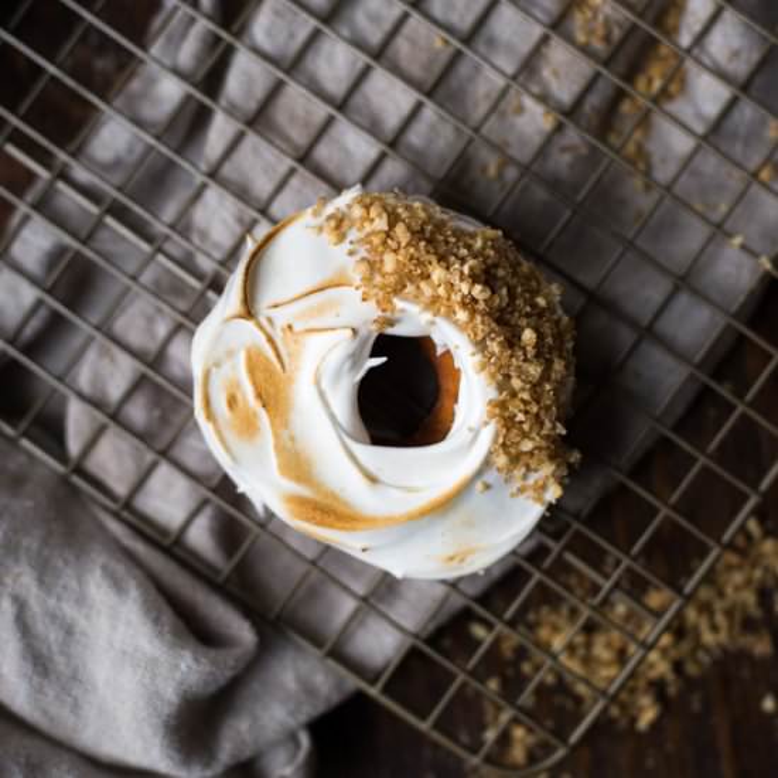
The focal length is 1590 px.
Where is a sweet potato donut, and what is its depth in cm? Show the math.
Pixel: (326, 361)
Edge pixels: (249, 251), (535, 522)
Apparent span = √((535 − 249)² + (522 − 251)²) = 394 px
True span ≈ 8.4 cm
Distance = focal length × true span ÷ apparent span = 1590 × 8.4 ÷ 394 = 33.9 cm
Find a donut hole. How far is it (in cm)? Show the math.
Pixel: (409, 392)
Edge pixels: (401, 446), (417, 338)
Apparent span = √((417 − 401)² + (446 − 338)²) = 109 px
True span ≈ 2.5 cm
Distance = focal length × true span ÷ apparent span = 1590 × 2.5 ÷ 109 = 36.5 cm
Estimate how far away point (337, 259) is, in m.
0.337
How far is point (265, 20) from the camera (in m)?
0.382
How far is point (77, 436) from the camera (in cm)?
38.5
